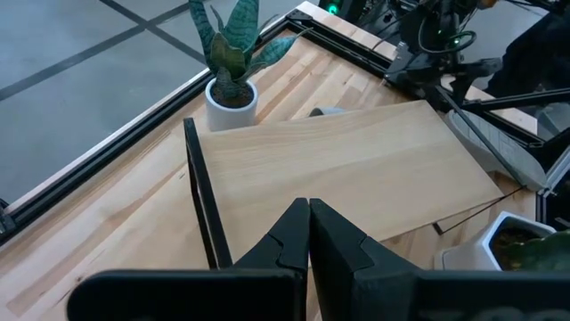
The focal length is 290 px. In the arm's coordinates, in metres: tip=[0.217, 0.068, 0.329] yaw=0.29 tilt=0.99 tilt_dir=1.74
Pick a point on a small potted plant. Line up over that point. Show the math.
Small potted plant: pixel (234, 65)
Where the gripper would land: below the picture
Offset right in the picture ≈ -0.057 m
Offset up in the picture ≈ 0.316 m
Picture right, in the arm's axes = (cos(yaw), sin(yaw)) = (cos(0.29), sin(0.29)) = (0.958, 0.286)
Picture up, in the arm's axes = (-sin(yaw), cos(yaw)) = (-0.286, 0.958)
Move = offset right · picture right + offset up · picture up = -0.057 · (0.958, 0.286) + 0.316 · (-0.286, 0.958) = (-0.145, 0.286) m
Target = tip + move = (0.217, 0.068) + (-0.145, 0.286) = (0.072, 0.354) m
Length of the move = √((-0.145)² + 0.286²) = 0.321 m
Lined up to begin with (within 0.02 m)? 0.321 ≥ 0.02, so no
